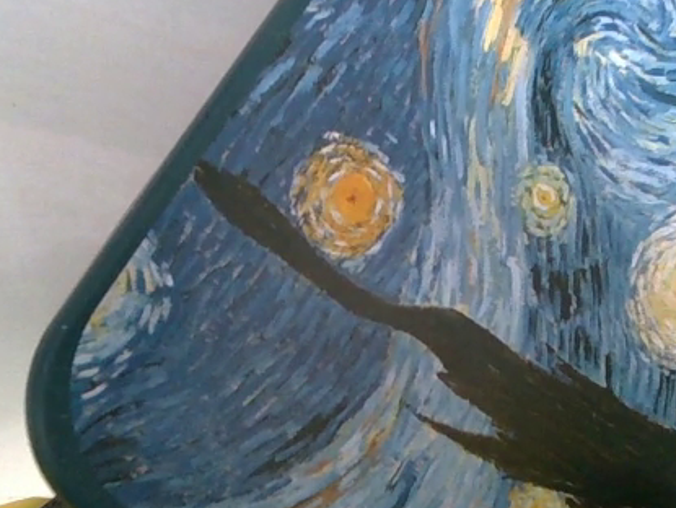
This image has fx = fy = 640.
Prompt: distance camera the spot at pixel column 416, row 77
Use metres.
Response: around 0.096 metres

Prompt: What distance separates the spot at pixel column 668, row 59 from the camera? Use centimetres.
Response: around 10.8 centimetres

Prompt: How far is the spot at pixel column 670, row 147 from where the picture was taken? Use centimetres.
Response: around 10.8 centimetres

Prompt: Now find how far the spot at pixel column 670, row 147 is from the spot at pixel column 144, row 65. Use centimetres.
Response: around 10.3 centimetres

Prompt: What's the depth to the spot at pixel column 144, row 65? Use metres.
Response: around 0.135 metres

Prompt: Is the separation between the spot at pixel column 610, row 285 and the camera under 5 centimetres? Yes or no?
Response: no

